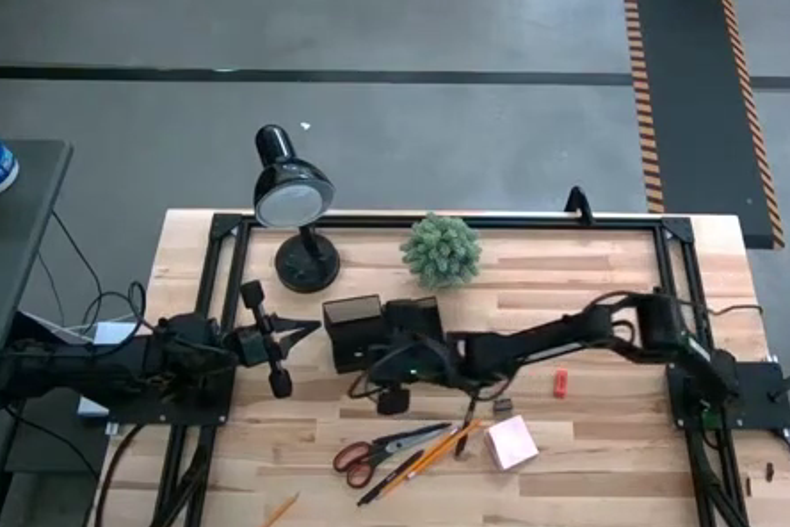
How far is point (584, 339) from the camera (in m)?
0.723
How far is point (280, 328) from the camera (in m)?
0.880
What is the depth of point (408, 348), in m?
0.799
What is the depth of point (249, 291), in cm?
85.4
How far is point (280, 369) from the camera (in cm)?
90.4
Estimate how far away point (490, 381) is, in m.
0.817
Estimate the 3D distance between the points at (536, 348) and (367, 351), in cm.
26.5
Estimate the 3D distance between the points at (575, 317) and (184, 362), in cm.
54.6
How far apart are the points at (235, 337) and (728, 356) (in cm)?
76.9
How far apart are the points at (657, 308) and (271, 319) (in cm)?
55.5
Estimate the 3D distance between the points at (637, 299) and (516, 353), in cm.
17.5
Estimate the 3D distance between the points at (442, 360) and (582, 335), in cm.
20.6
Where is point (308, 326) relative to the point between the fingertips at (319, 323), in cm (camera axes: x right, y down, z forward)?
-1.6, 0.6, -0.7
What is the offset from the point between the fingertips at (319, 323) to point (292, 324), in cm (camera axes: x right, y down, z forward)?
-3.7, 0.2, -2.2
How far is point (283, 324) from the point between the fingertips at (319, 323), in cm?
5.8
